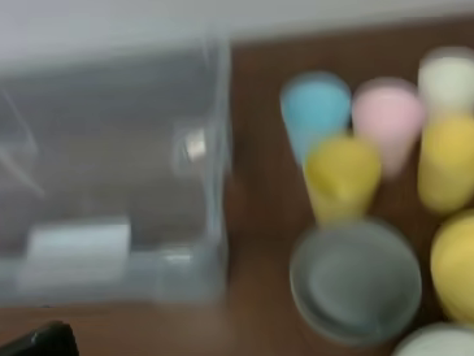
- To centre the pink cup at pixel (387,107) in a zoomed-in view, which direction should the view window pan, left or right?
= right
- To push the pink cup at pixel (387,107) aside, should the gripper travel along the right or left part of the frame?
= right
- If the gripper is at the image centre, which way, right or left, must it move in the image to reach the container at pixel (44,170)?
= left
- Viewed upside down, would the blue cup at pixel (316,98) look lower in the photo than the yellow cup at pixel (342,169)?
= yes
